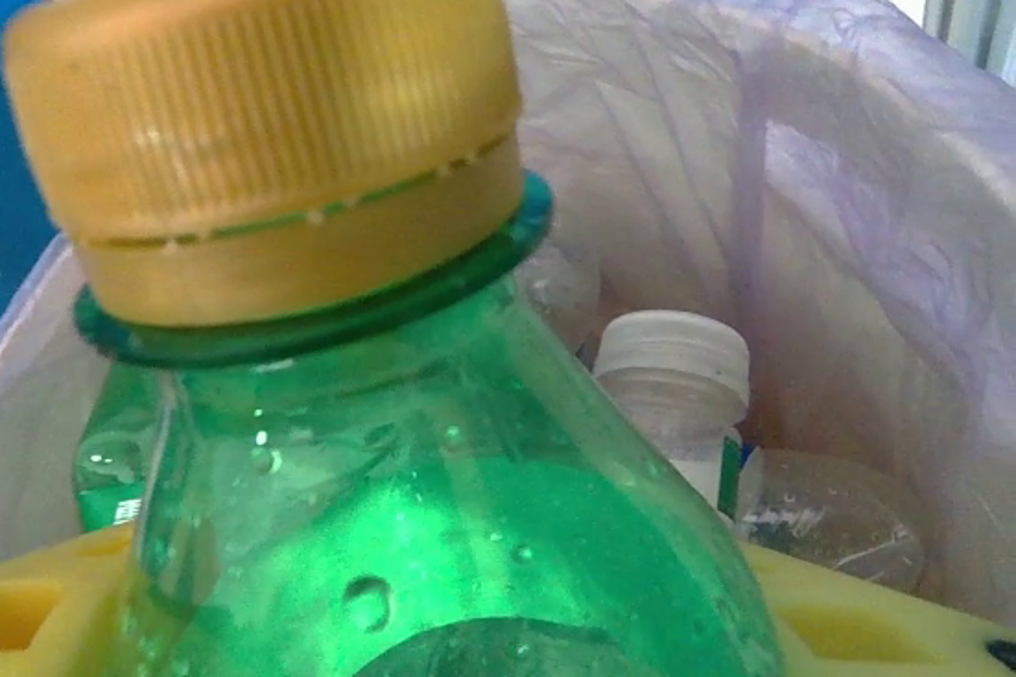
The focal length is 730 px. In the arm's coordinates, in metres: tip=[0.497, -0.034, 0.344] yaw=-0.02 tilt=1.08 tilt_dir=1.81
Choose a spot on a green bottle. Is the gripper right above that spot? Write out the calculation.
Green bottle: pixel (445, 558)
Going straight down, the gripper lands at: (432, 557)
Gap right in the picture: about 0.016 m
Gap up in the picture: about -0.008 m
Picture right, in the arm's axes = (cos(yaw), sin(yaw)) = (cos(-0.02), sin(-0.02)) = (1.000, -0.020)
Picture up, in the arm's axes = (-sin(yaw), cos(yaw)) = (0.020, 1.000)
Move = gap right * picture right + gap up * picture up = 0.016 * (1.000, -0.020) + (-0.008) * (0.020, 1.000) = (0.016, -0.008) m
New position = tip + move = (0.497, -0.034) + (0.016, -0.008) = (0.513, -0.042) m
Distance to move = sqrt(0.016^2 + (-0.008)^2) = 0.018 m
Lined up (within 0.02 m)? 0.018 < 0.02, so yes
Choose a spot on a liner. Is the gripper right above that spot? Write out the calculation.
Liner: pixel (832, 207)
Going straight down, the gripper lands at: (432, 557)
Gap right in the picture: about 0.067 m
Gap up in the picture: about 0.081 m
Picture right, in the arm's axes = (cos(yaw), sin(yaw)) = (cos(-0.02), sin(-0.02)) = (1.000, -0.020)
Picture up, in the arm's axes = (-sin(yaw), cos(yaw)) = (0.020, 1.000)
Move = gap right * picture right + gap up * picture up = 0.067 * (1.000, -0.020) + 0.081 * (0.020, 1.000) = (0.069, 0.080) m
New position = tip + move = (0.497, -0.034) + (0.069, 0.080) = (0.566, 0.046) m
Distance to move = sqrt(0.069^2 + 0.080^2) = 0.106 m
Lined up (within 0.02 m)? 0.106 >= 0.02, so no
